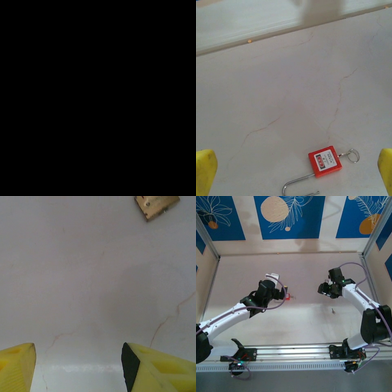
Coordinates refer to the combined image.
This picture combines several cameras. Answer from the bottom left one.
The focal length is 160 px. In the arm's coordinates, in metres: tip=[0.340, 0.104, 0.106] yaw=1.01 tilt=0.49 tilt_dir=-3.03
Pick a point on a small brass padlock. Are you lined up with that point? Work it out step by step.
Small brass padlock: at (156, 205)
Where the gripper would land: (105, 317)
Error right in the image: about 0.048 m
Error up in the image: about 0.109 m
Image right, in the arm's axes = (cos(yaw), sin(yaw)) = (cos(1.01), sin(1.01)) = (0.532, 0.847)
Image up, in the arm's axes = (-sin(yaw), cos(yaw)) = (-0.847, 0.532)
Move = error right * image right + error up * image up = 0.048 * (0.532, 0.847) + 0.109 * (-0.847, 0.532) = (-0.067, 0.099) m
New position = tip + move = (0.340, 0.104) + (-0.067, 0.099) = (0.273, 0.203) m
Distance to move = sqrt((-0.067)^2 + 0.099^2) = 0.120 m
Lined up (within 0.02 m)? 0.120 >= 0.02, so no
